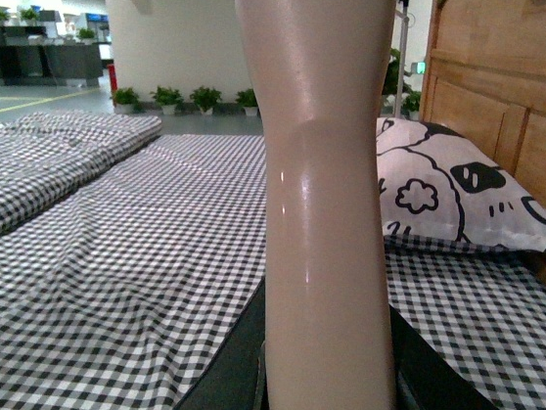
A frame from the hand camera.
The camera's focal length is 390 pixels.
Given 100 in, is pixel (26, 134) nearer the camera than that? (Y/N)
Y
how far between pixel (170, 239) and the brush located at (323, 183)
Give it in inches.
30 in
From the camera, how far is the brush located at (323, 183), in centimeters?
8 cm
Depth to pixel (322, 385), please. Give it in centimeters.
7 cm
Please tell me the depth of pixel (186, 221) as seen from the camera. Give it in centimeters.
89 cm
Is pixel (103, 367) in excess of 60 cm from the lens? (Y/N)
N
